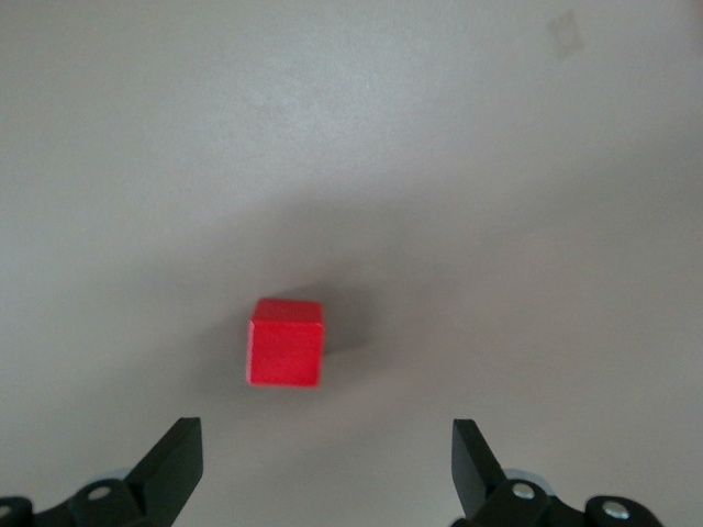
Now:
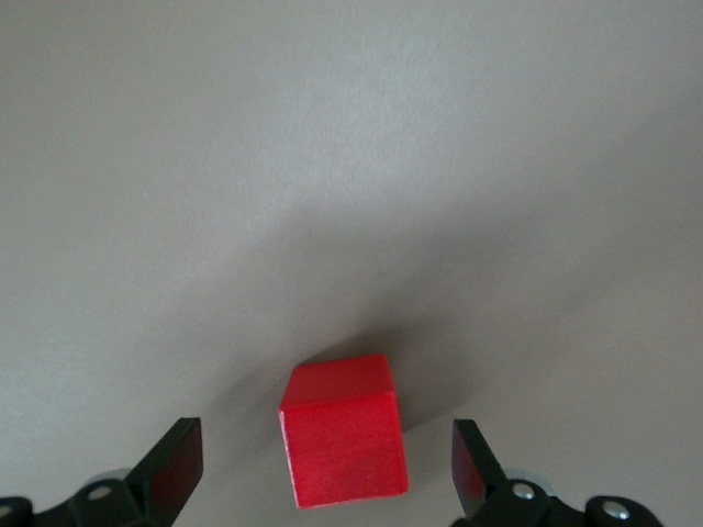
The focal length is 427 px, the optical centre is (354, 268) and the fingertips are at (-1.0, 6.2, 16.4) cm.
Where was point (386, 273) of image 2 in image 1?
[338, 244]
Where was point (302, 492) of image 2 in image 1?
[253, 373]
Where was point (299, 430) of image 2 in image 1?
[260, 335]
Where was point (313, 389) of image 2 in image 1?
[273, 313]
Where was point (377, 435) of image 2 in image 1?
[307, 348]
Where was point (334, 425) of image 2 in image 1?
[282, 337]
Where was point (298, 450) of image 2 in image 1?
[256, 347]
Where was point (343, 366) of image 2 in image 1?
[292, 303]
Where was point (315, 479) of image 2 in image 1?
[263, 367]
